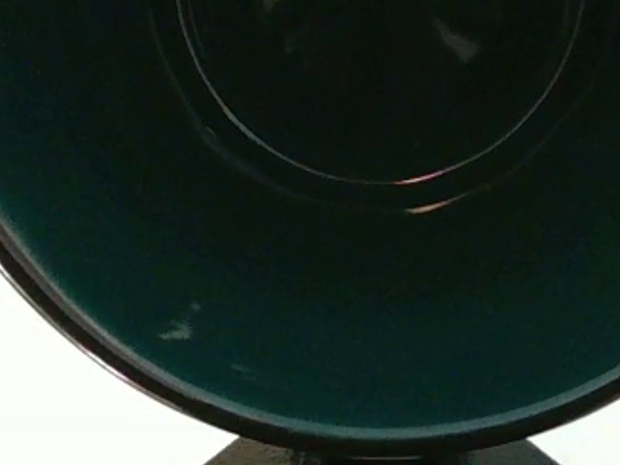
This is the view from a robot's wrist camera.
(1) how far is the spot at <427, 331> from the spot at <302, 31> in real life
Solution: about 6.5 cm
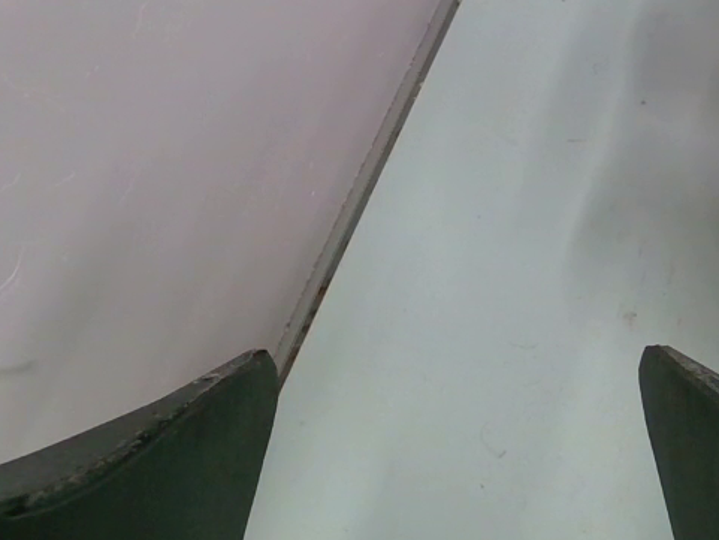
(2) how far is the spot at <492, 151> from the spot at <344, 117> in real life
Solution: about 10.6 cm
